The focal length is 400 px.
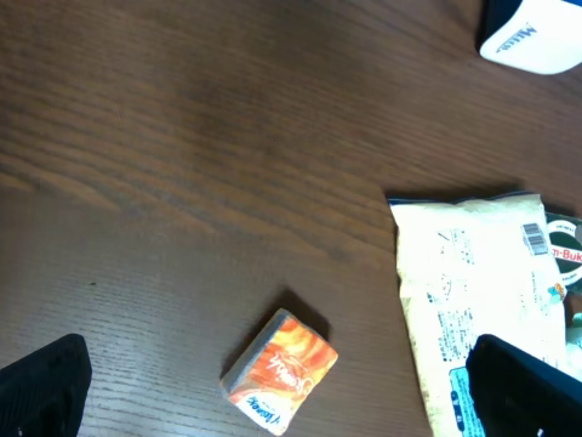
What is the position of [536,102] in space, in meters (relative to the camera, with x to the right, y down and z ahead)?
(0.221, -0.105, 0.362)

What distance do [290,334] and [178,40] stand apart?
0.230 m

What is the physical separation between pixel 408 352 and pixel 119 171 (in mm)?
270

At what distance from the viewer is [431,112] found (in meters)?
0.337

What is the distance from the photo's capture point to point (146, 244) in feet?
0.930

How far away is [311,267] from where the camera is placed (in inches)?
12.28

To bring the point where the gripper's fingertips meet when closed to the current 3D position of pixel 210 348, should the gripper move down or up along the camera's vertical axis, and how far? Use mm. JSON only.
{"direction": "down", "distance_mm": 64}

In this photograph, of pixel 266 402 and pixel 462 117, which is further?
pixel 462 117

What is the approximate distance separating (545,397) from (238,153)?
258 mm

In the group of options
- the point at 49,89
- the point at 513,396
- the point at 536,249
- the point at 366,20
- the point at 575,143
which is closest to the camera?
the point at 513,396

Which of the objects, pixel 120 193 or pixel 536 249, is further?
pixel 536 249

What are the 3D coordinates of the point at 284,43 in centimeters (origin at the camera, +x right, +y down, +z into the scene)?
(-0.6, -13.7, 30.8)

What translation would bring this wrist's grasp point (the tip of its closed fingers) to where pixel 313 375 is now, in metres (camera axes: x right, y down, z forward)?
(0.020, 0.079, 0.188)

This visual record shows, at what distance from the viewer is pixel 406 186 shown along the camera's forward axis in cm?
33.1

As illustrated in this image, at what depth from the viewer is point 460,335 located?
1.009ft

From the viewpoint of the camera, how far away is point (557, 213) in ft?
1.200

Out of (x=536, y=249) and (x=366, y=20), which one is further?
(x=366, y=20)

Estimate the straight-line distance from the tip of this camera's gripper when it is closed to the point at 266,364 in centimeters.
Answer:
19.0

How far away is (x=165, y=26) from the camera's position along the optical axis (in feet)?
0.942

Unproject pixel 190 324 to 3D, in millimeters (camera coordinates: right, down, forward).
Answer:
(-75, 79, 291)

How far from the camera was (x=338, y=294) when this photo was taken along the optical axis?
12.49 inches

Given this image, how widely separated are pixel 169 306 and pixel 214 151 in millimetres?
120

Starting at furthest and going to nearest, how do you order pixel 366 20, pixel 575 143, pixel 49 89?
pixel 575 143
pixel 366 20
pixel 49 89

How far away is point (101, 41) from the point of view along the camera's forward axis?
277mm

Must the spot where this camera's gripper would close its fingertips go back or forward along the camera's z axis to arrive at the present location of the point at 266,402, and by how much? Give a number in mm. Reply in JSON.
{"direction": "forward", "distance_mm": 178}

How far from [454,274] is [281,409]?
16.1 cm

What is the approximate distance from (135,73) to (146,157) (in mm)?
62
